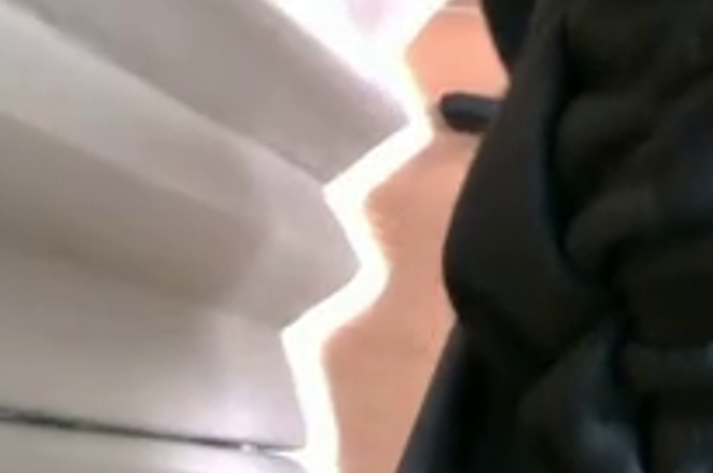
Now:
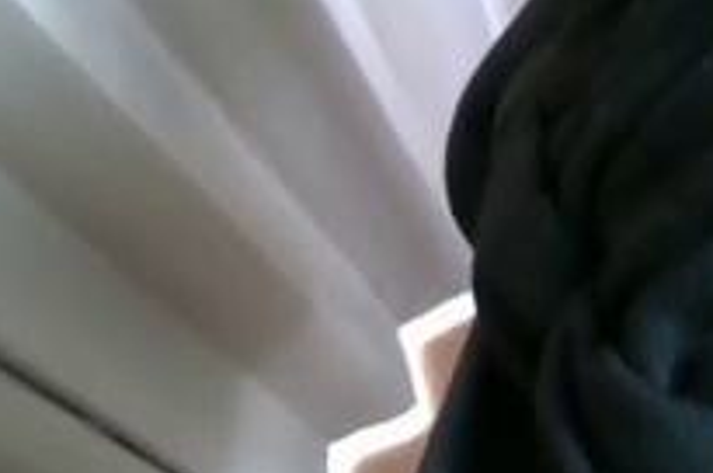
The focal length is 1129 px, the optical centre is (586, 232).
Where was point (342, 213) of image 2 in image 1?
[222, 94]
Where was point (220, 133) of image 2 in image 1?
[43, 50]
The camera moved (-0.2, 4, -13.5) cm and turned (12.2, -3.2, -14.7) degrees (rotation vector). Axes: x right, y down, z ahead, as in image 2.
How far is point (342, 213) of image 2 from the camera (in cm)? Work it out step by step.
Same point in image 1: (222, 94)
Lens distortion: small
With the camera's turn undone = (222, 94) rotated by (-12.2, 3.2, 14.7) degrees = (309, 255)
Disparity in y = 255 - 213 = 42 px
Pixels from centre = 255 - 232 = 23 px
Depth = (focal length × move down - pixels from centre × move ahead) / disparity = (1129 × 4 - 23 × (-13.5)) / 42 = (4516 - (-310.5)) / 42 = 4826.5 / 42 = 114.9 cm
